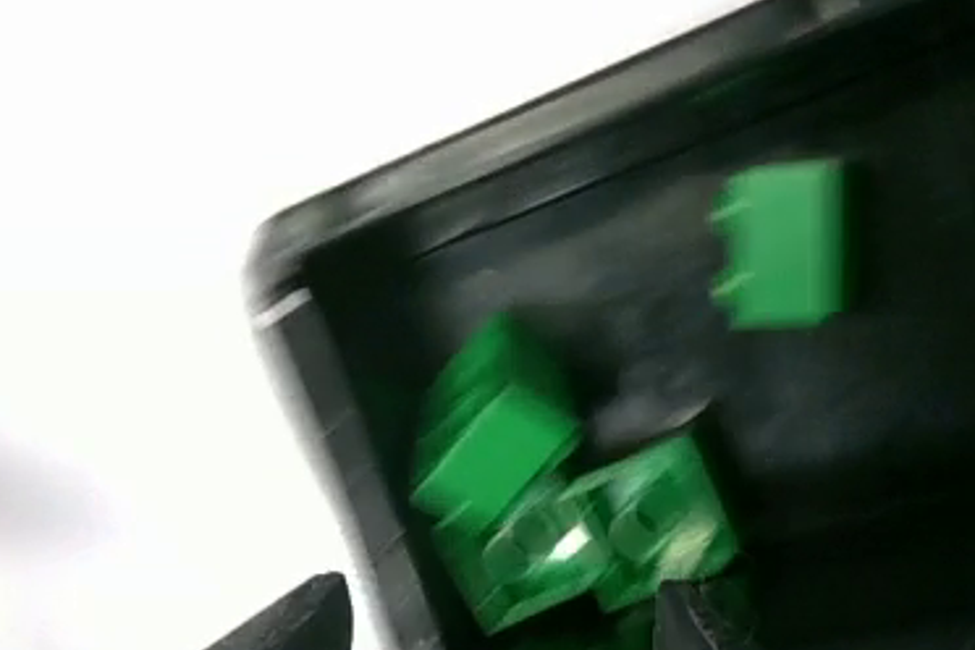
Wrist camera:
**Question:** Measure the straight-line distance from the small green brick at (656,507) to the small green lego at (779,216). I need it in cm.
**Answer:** 7.3 cm.

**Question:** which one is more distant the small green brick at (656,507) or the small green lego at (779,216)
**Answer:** The small green brick.

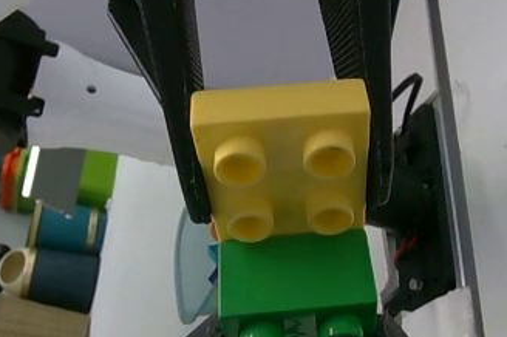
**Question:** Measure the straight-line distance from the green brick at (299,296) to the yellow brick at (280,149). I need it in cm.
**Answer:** 3.1 cm.

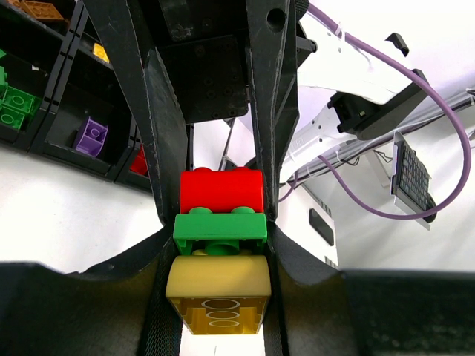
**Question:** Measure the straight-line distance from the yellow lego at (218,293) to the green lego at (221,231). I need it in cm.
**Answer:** 1.9 cm.

